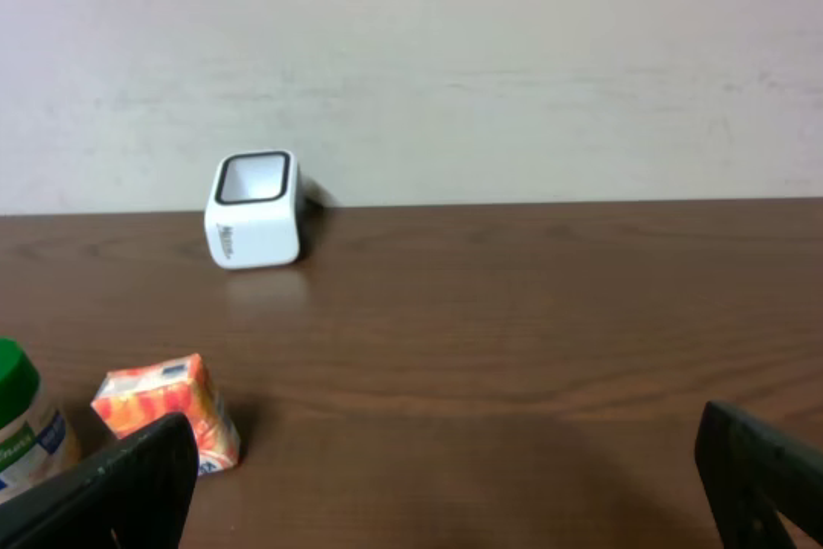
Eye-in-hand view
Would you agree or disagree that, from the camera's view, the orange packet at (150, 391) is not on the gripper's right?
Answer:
agree
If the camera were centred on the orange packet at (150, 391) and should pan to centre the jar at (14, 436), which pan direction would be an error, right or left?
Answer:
right
